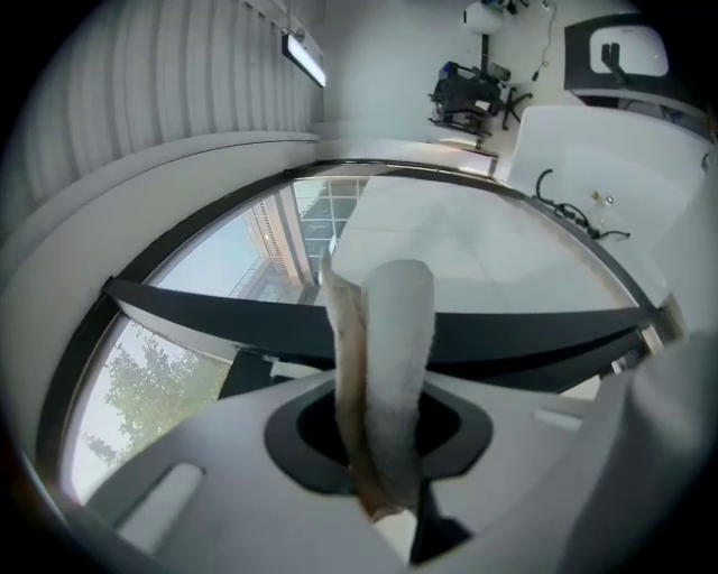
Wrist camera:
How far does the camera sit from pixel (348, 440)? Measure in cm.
7.6
